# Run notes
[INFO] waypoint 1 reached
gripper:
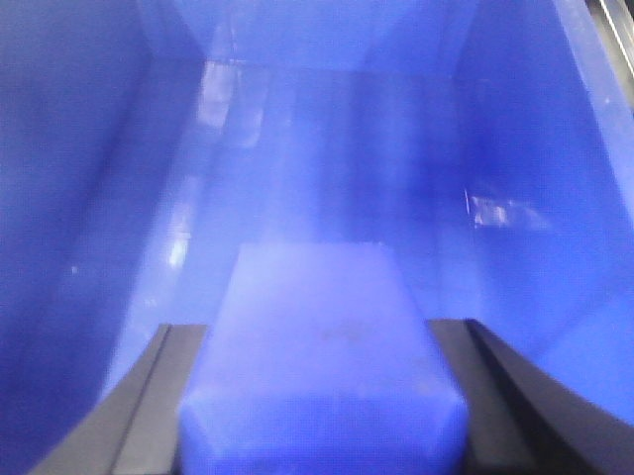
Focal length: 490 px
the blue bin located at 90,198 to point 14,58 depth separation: 10cm
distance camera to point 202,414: 7cm
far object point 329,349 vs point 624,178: point 624,178
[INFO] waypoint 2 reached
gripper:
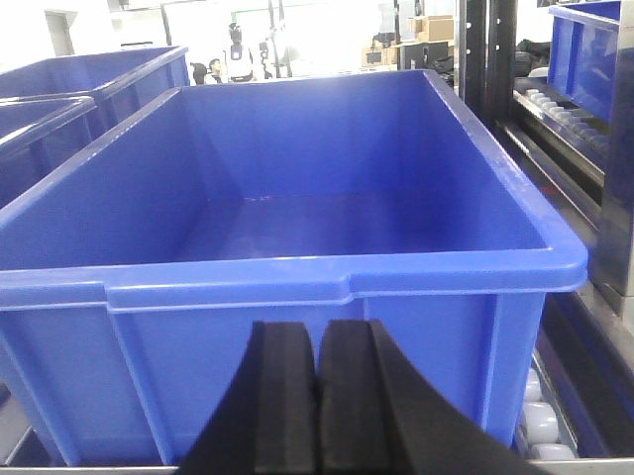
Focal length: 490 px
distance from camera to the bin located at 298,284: 24cm
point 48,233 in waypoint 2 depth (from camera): 36cm
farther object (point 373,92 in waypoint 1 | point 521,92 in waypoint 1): point 373,92 in waypoint 1
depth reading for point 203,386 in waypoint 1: 7cm
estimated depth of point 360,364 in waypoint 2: 9cm
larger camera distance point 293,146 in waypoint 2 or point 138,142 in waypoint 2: point 293,146 in waypoint 2
